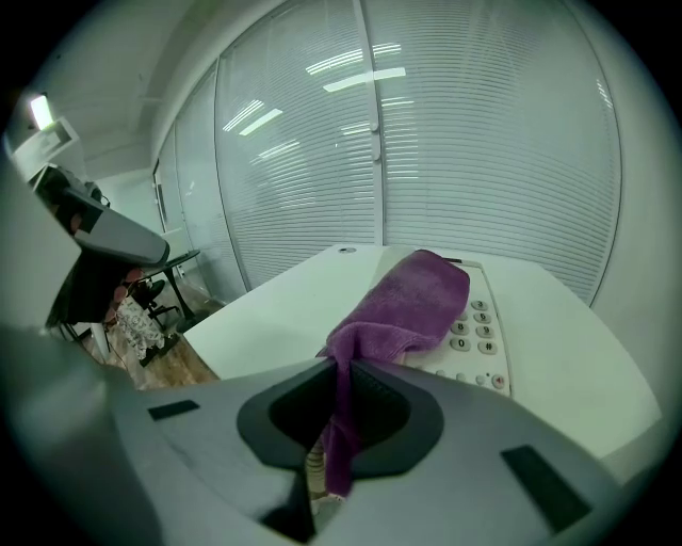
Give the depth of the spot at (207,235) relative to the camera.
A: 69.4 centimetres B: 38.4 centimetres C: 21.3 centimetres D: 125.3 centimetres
D

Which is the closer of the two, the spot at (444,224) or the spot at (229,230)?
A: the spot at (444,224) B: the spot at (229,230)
A

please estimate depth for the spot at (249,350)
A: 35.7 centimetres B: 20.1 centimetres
B

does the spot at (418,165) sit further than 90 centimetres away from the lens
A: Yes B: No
B

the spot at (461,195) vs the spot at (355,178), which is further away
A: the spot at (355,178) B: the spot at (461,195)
A

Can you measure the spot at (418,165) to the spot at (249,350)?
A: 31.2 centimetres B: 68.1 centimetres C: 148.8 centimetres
B

